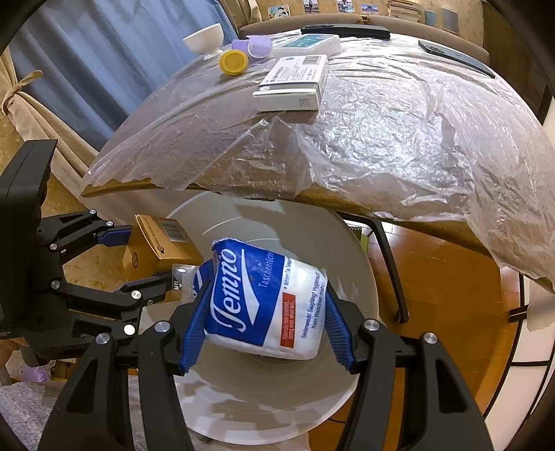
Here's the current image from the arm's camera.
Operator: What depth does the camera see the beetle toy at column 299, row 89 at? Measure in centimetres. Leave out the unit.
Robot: beetle toy not visible
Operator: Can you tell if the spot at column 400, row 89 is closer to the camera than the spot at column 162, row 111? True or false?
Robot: true
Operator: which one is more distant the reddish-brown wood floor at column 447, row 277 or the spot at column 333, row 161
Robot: reddish-brown wood floor at column 447, row 277
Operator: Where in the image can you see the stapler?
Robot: not found
